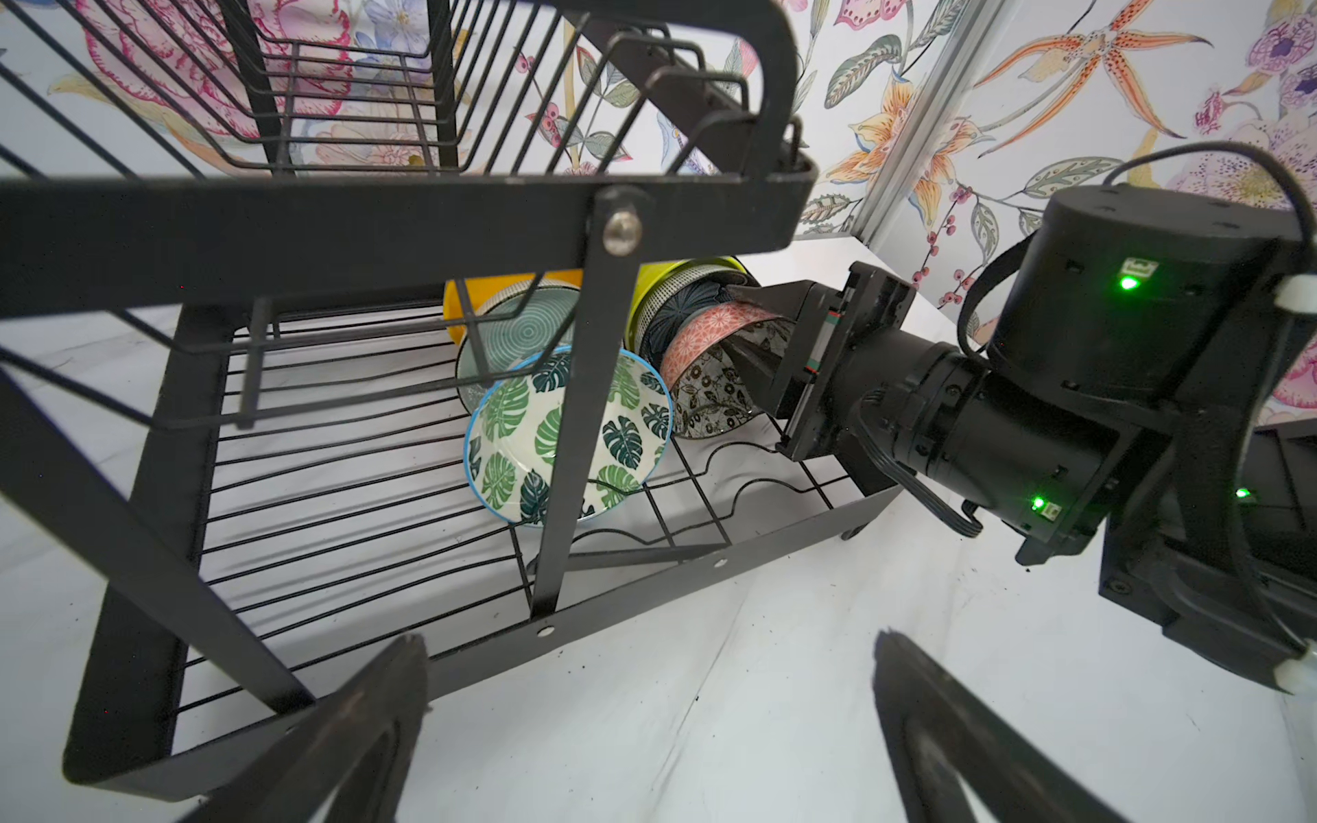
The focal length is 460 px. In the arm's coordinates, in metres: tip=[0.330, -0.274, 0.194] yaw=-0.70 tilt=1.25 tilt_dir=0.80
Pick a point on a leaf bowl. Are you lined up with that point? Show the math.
Leaf bowl: pixel (509, 450)
Going straight down, the gripper lands at: (573, 796)
Gap right in the image ≈ -0.060 m
Gap up in the image ≈ 0.155 m
Image right, in the arm's axes = (cos(yaw), sin(yaw)) = (cos(-0.70), sin(-0.70)) = (0.765, -0.644)
Image up, in the arm's axes = (-sin(yaw), cos(yaw)) = (0.644, 0.765)
Move = gap right · image right + gap up · image up = -0.060 · (0.765, -0.644) + 0.155 · (0.644, 0.765) = (0.054, 0.157) m
Target = tip + move = (0.330, -0.274) + (0.054, 0.157) = (0.384, -0.117) m
Distance to move = √(0.054² + 0.157²) = 0.166 m
Lined up (within 0.02 m)? 0.166 ≥ 0.02, so no
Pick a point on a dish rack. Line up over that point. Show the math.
Dish rack: pixel (299, 518)
Going straight down, the gripper lands at: (573, 796)
Gap right in the image ≈ -0.175 m
Gap up in the image ≈ 0.119 m
Image right, in the arm's axes = (cos(yaw), sin(yaw)) = (cos(-0.70), sin(-0.70)) = (0.765, -0.644)
Image up, in the arm's axes = (-sin(yaw), cos(yaw)) = (0.644, 0.765)
Move = gap right · image right + gap up · image up = -0.175 · (0.765, -0.644) + 0.119 · (0.644, 0.765) = (-0.057, 0.204) m
Target = tip + move = (0.330, -0.274) + (-0.057, 0.204) = (0.273, -0.070) m
Distance to move = √((-0.057)² + 0.204²) = 0.212 m
Lined up to begin with (within 0.02 m)? 0.212 ≥ 0.02, so no
